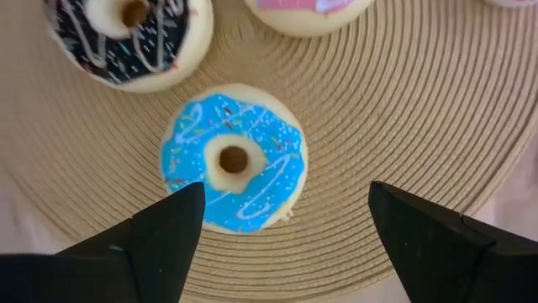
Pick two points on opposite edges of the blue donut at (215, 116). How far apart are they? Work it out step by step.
Physical span ≈ 6.9 cm
Opposite edges: (174, 123), (287, 200)
Apparent span = √((287 − 174)² + (200 − 123)²) = 137 px
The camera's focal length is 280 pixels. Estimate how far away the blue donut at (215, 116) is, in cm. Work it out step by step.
Depth = focal length × physical span / apparent span = 280 × 6.9 / 137 = 14.1 cm
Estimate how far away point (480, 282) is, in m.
0.063
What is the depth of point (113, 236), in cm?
6.4
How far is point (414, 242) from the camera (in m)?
0.086
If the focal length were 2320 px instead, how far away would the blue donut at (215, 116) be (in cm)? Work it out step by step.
Depth = focal length × physical span / apparent span = 2320 × 6.9 / 137 = 116.8 cm
